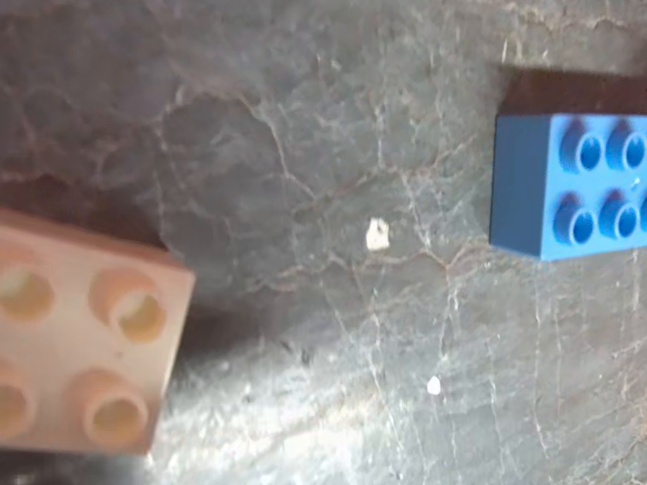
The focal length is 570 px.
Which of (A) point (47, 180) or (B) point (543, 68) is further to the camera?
(B) point (543, 68)

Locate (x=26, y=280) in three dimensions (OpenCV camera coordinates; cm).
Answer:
(-4.3, 0.6, 8.9)

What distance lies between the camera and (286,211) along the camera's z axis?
127 millimetres

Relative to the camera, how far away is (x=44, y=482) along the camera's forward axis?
11.3cm

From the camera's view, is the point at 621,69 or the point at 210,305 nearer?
the point at 210,305

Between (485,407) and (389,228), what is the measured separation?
61 mm

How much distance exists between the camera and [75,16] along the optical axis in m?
0.11

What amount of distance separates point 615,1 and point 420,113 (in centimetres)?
7.0

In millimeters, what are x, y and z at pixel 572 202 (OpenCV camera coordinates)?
(61, -9, 136)

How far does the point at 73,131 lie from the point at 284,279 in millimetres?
47

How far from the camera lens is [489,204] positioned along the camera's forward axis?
150 mm

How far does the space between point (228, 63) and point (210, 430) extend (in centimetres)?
7.1

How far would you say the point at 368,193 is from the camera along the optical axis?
0.13 meters

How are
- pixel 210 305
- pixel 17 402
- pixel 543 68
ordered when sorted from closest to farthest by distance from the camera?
pixel 17 402, pixel 210 305, pixel 543 68

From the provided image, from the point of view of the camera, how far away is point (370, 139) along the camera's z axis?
13.2cm

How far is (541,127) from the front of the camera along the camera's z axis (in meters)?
0.13

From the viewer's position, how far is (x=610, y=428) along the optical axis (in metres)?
0.19

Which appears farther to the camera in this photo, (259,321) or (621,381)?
(621,381)

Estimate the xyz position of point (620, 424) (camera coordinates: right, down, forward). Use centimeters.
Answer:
(10.6, 6.1, 19.0)

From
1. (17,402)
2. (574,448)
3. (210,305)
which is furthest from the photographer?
(574,448)

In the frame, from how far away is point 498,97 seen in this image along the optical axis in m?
0.15

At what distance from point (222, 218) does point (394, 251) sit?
42 mm
